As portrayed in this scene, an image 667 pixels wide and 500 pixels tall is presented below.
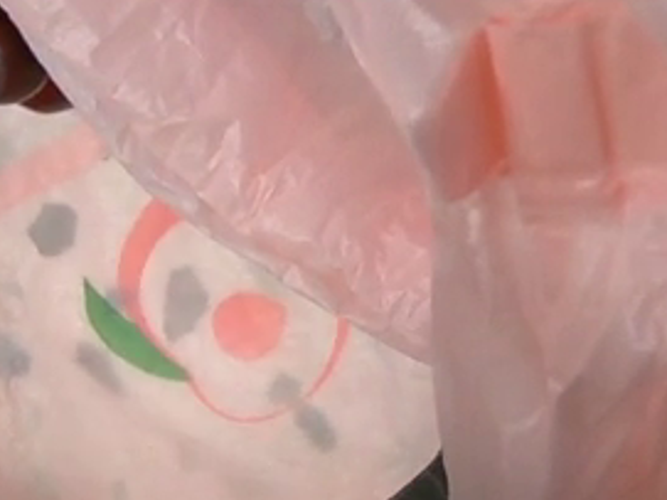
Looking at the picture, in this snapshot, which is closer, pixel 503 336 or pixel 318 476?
pixel 503 336

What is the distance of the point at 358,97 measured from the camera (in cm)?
14.4

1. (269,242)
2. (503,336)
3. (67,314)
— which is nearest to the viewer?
(503,336)

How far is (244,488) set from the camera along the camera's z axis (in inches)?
10.38

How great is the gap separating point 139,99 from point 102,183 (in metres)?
0.119

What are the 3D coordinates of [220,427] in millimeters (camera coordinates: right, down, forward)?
(-29, 47, 262)

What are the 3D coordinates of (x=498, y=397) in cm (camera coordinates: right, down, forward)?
(1.9, 1.8, 11.3)

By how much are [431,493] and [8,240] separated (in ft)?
0.658

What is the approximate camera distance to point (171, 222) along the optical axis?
254mm

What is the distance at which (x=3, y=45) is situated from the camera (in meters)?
0.199

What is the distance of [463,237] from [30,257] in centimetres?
17.5

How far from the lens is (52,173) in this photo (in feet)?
0.867

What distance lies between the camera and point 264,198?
0.467 feet

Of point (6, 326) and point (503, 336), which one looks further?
point (6, 326)

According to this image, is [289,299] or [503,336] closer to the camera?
[503,336]

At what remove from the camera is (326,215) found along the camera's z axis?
5.53 inches

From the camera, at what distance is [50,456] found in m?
0.286

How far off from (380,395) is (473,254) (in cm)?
12.4

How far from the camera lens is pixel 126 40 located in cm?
14.7

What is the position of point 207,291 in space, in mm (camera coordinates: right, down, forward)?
(-31, 11, 255)

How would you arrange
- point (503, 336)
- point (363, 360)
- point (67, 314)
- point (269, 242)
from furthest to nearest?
point (67, 314) > point (363, 360) > point (269, 242) > point (503, 336)

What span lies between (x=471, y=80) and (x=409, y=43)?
1.1cm

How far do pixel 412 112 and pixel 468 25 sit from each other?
1.7cm
